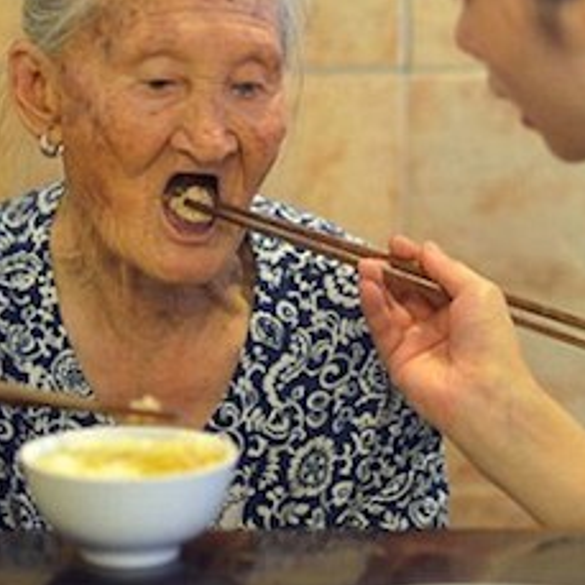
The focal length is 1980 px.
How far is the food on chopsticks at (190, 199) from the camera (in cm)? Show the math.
Endpoints: (165, 197), (215, 197)
Actual span ≈ 5.2 cm
Apparent span = 215 − 165 = 50 px
Distance from the camera = focal length × actual span / apparent span = 1980 × 5.2 / 50 = 205.9 cm
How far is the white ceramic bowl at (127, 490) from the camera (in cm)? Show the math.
Endpoints: (18, 465), (237, 465)
Actual span ≈ 16.9 cm
Apparent span = 237 − 18 = 219 px
Distance from the camera = focal length × actual span / apparent span = 1980 × 16.9 / 219 = 152.8 cm
